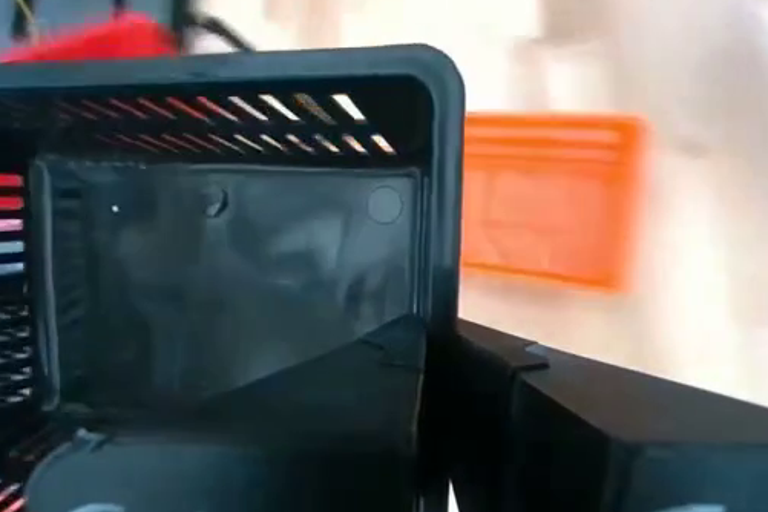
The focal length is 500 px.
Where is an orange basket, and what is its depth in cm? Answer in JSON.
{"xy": [551, 164], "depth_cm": 36.8}
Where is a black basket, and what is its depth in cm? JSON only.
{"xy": [175, 221], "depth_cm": 20.3}
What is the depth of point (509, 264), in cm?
36.6
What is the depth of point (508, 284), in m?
0.363
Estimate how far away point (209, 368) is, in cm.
20.3
